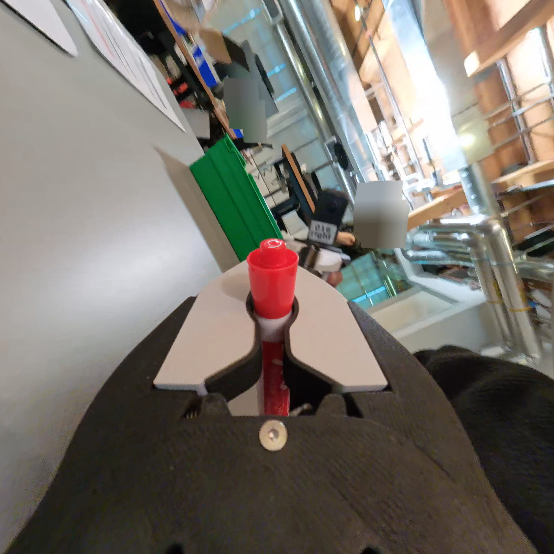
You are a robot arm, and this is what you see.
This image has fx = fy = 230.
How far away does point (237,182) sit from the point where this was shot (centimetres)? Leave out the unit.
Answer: 47.6
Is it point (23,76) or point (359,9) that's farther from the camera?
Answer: point (359,9)
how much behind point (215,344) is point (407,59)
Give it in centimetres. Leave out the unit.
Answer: 223.7
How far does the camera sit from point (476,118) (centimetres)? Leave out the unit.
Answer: 217.7
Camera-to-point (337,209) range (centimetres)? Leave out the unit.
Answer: 33.3
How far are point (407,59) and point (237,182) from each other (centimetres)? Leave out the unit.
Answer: 302.9
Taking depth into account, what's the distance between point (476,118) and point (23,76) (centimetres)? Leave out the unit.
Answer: 317.0
